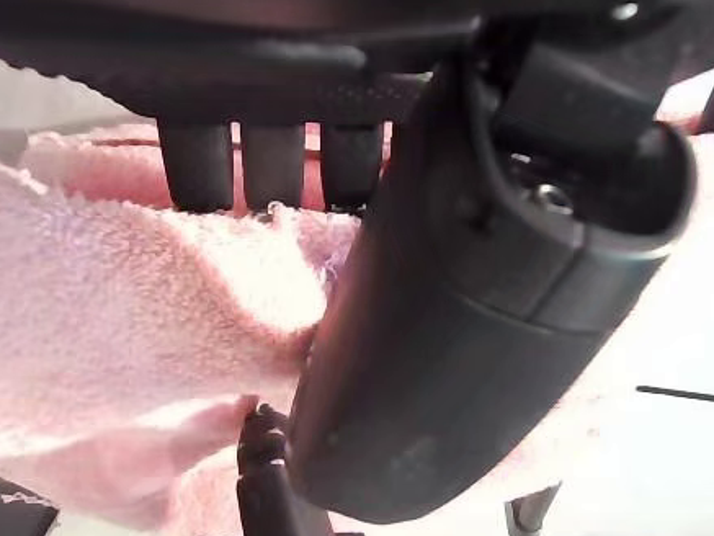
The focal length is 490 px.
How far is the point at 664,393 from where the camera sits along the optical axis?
27.5cm

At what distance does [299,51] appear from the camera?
5.6 cm

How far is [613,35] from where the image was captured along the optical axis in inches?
1.93

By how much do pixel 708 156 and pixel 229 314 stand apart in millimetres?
134

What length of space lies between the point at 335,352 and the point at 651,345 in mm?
116

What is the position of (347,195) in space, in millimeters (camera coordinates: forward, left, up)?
(120, 2, 18)

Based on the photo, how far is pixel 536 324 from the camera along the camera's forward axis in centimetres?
5.6

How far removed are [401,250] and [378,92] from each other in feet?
0.110

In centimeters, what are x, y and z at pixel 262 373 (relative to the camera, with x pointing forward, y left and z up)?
(10.7, 2.1, -2.3)

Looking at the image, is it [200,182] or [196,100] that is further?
[200,182]

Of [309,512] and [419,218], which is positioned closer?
[419,218]

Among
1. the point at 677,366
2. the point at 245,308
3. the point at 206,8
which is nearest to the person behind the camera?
the point at 206,8

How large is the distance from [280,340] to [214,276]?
0.019 metres

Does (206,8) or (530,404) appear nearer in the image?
(206,8)

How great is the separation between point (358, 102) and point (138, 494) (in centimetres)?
16.4

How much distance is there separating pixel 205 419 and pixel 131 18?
0.146 m

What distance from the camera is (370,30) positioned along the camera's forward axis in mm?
51

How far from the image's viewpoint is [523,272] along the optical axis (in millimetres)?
52

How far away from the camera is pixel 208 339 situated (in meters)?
0.101

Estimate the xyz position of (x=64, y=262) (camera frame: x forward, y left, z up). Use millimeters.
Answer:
(104, 63, 1)

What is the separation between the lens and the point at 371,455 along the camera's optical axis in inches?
3.22

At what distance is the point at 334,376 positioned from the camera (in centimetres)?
8.0

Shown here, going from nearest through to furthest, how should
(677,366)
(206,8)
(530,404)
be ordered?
(206,8), (530,404), (677,366)
